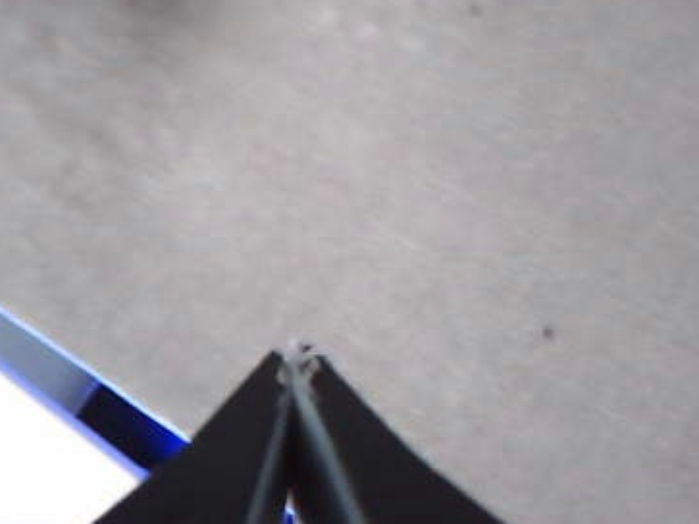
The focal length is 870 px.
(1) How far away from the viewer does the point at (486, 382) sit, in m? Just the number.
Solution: 0.402
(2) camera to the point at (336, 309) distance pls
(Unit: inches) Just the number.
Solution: 16.5
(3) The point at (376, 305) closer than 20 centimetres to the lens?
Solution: Nope
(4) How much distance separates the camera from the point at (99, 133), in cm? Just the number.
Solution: 45.7
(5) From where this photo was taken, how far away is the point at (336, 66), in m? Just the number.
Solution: 0.443
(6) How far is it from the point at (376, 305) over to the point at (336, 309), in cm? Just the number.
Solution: 2.0
